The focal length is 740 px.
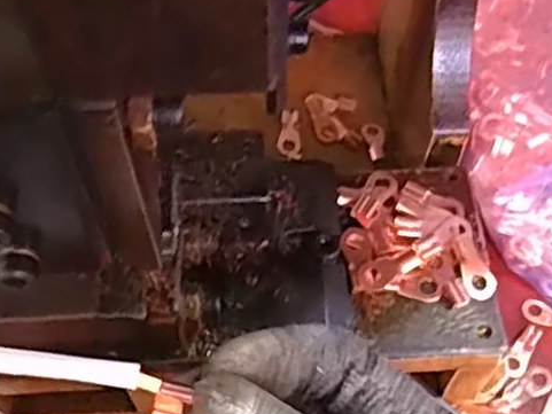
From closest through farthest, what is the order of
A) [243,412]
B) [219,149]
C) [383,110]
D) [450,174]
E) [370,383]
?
[243,412], [370,383], [219,149], [450,174], [383,110]

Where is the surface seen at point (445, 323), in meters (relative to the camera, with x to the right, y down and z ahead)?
(0.062, 0.042, 0.265)

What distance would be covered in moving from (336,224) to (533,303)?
0.12 metres

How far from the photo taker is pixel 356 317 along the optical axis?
0.26m

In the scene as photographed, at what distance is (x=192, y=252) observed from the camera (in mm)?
247

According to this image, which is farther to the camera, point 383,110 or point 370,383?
point 383,110

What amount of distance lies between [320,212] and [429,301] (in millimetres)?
52

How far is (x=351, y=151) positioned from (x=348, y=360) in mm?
176

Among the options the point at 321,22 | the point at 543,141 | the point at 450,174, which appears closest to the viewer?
the point at 450,174

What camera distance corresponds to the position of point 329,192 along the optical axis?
28.9cm

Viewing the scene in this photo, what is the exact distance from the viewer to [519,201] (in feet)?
1.13

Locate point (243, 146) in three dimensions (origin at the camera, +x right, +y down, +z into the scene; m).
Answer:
(-0.011, -0.021, 0.256)

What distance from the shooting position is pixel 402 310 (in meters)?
0.27

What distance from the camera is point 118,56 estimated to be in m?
0.14

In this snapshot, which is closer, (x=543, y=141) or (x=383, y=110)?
(x=543, y=141)

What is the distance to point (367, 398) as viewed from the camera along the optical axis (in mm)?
203

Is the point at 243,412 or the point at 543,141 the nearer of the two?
the point at 243,412

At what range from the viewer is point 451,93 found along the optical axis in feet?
0.97

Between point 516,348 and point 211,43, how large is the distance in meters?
0.24

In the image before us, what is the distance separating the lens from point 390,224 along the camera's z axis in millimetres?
282

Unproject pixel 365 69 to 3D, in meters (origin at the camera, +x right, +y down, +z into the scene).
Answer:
(0.048, -0.073, 0.397)
